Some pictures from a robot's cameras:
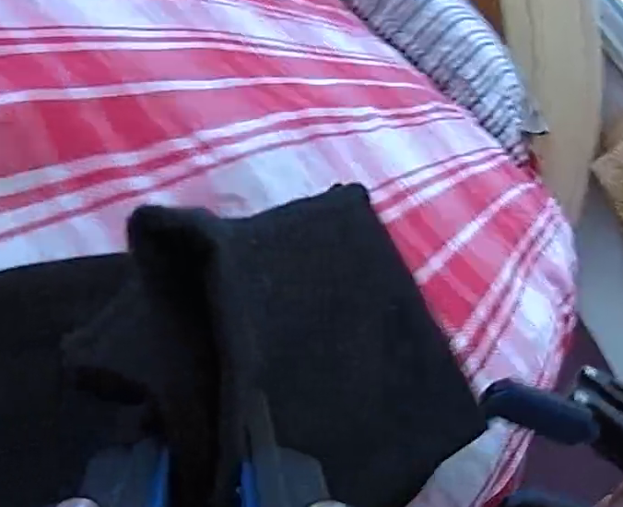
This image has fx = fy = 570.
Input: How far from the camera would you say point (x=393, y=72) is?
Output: 62.2 cm
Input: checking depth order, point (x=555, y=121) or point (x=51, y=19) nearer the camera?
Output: point (x=51, y=19)
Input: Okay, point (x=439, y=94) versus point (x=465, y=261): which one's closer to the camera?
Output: point (x=465, y=261)
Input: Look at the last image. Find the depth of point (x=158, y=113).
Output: 27.1 cm
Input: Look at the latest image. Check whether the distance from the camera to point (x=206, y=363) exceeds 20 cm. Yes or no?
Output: no
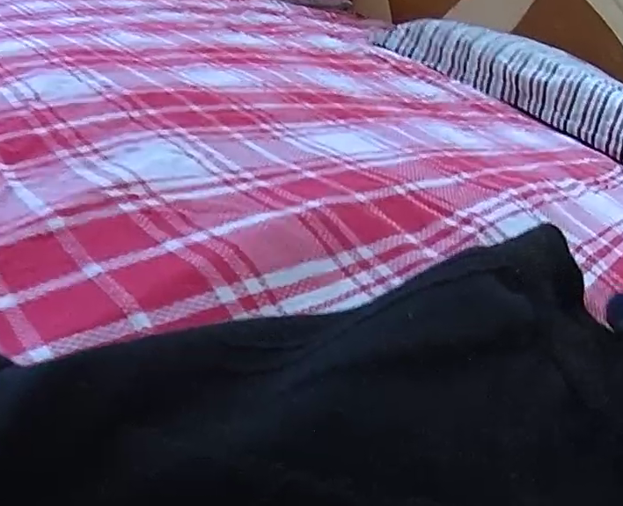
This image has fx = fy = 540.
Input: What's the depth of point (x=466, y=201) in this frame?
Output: 35.1 cm
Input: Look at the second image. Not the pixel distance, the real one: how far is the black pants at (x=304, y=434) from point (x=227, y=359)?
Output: 2.9 cm
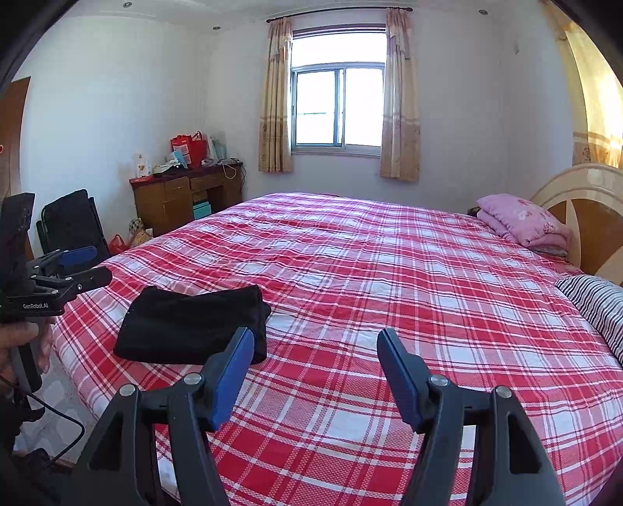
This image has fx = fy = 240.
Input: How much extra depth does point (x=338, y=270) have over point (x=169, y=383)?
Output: 31.7 cm
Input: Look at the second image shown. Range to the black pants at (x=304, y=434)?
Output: 11.9 cm
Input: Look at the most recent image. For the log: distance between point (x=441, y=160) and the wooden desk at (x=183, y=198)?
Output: 235.7 cm
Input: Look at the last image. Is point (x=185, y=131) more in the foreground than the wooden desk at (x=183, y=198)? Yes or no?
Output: no
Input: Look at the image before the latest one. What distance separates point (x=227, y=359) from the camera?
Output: 13.4 cm
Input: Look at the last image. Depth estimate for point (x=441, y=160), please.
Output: 180.9 cm
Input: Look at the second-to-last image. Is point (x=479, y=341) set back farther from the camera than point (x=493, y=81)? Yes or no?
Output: no
